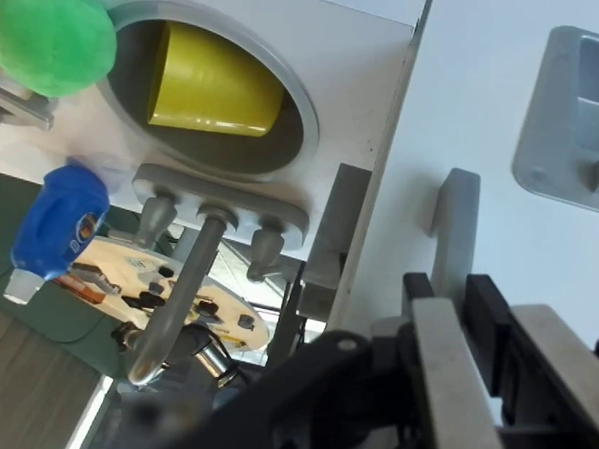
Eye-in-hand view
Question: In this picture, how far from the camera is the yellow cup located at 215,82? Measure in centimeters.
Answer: Seen from the camera, the yellow cup located at 215,82 lies at a depth of 35.8 cm.

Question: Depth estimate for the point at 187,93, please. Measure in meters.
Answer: The distance between the lens and the point at 187,93 is 0.360 m.

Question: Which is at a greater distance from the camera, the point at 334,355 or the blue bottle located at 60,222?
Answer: In terms of distance to the camera, between the point at 334,355 and the blue bottle located at 60,222 the larger belongs to the blue bottle located at 60,222.

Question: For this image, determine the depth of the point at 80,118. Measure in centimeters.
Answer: From the lens, the point at 80,118 is about 43.0 cm away.

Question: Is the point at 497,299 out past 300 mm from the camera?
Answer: no

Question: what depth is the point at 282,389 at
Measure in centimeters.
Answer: Along the camera's viewing axis, the point at 282,389 is 9.9 cm out.

